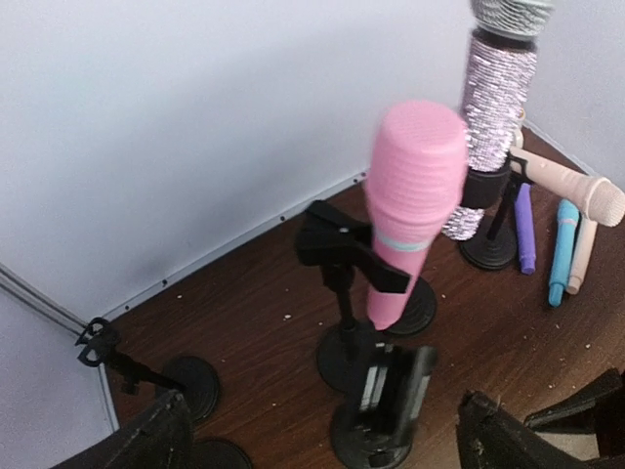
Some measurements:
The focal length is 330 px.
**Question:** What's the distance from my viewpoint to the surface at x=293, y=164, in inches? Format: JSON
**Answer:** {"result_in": 23}

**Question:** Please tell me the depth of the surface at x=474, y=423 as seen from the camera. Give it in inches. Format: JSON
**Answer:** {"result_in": 3}

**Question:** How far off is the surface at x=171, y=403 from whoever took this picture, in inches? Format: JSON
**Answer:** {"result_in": 3}

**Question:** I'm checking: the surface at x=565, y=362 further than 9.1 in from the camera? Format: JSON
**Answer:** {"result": true}

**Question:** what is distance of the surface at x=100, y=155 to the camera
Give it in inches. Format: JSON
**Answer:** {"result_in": 15}

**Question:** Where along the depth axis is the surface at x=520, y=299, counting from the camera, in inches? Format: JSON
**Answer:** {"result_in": 18}

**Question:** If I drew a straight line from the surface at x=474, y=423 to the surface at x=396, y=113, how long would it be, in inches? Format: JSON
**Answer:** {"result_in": 5}

